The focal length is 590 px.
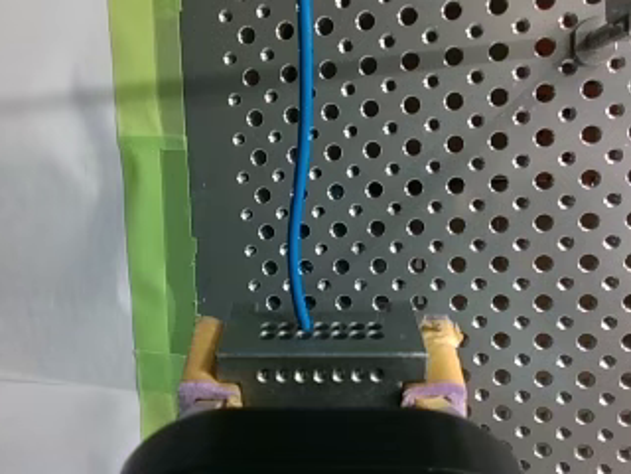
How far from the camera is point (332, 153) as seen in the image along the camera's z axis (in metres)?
0.309

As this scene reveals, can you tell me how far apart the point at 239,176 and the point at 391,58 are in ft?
0.323

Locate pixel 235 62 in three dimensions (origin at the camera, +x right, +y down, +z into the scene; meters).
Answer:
(-0.041, -0.089, 0.305)

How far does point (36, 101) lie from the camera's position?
0.339 meters

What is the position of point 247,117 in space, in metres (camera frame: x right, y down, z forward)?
(-0.035, -0.062, 0.310)

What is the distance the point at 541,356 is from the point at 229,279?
0.554 feet

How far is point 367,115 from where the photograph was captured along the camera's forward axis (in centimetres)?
29.9

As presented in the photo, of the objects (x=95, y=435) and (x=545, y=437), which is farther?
(x=95, y=435)

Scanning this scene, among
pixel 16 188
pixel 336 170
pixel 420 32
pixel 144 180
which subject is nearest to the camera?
pixel 420 32

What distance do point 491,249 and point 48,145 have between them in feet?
0.830

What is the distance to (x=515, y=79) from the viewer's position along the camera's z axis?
27.6 cm

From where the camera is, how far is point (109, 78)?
0.324 metres

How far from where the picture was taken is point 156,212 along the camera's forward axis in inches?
13.11

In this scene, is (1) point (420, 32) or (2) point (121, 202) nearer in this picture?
(1) point (420, 32)

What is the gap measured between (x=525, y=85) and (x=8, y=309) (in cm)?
33.3

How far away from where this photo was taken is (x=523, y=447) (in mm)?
311

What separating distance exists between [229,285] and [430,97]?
14.7 cm

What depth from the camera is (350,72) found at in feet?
0.959

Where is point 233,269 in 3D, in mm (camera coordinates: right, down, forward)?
(-45, 18, 329)

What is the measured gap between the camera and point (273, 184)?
0.313 m

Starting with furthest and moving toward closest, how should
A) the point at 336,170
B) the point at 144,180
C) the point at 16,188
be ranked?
the point at 16,188 > the point at 144,180 > the point at 336,170

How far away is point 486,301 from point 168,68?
20.3 cm

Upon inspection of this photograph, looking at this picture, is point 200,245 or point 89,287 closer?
point 200,245
